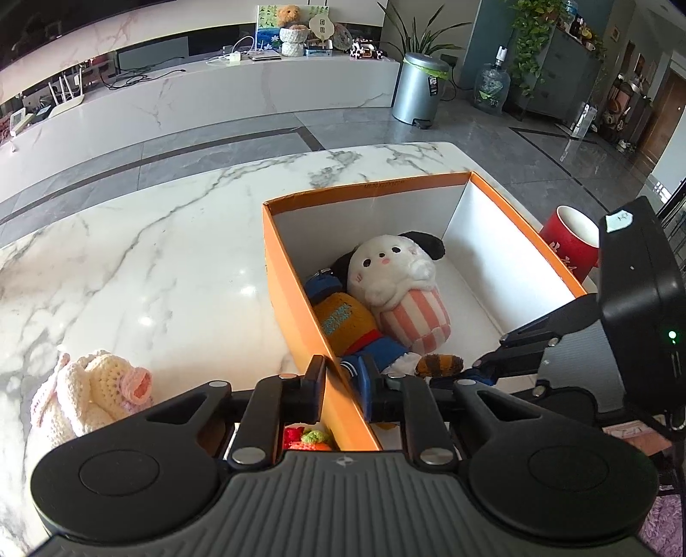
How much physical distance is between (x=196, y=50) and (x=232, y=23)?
9.57 inches

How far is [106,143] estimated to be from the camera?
1.112 m

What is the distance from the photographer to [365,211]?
0.272 meters

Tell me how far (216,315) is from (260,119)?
146.1 cm

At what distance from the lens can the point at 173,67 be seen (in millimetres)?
1166

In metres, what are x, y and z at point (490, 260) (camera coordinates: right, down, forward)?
(0.152, -0.027, 0.306)

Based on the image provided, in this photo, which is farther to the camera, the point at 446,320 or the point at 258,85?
the point at 258,85

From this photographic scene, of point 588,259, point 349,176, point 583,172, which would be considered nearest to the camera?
point 588,259

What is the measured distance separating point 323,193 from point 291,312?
96 mm

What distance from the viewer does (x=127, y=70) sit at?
3.647 ft

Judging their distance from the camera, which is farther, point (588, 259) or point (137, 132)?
point (137, 132)

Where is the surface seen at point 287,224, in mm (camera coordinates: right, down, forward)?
(-44, -49, 245)

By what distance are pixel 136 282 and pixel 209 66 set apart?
4.650ft

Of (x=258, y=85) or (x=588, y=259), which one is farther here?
(x=258, y=85)

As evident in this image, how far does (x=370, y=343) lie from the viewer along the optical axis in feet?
0.758

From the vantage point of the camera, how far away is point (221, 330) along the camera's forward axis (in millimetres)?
281

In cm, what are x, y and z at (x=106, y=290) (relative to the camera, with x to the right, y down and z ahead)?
(-26.5, 0.5, 28.5)

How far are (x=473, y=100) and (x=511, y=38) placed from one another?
70.0 cm

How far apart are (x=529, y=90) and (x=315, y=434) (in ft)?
9.207

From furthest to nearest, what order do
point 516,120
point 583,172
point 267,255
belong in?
point 516,120 → point 583,172 → point 267,255

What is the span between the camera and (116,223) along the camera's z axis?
0.346 m

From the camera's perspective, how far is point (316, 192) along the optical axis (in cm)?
23.7

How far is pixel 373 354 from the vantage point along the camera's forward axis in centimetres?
22.2
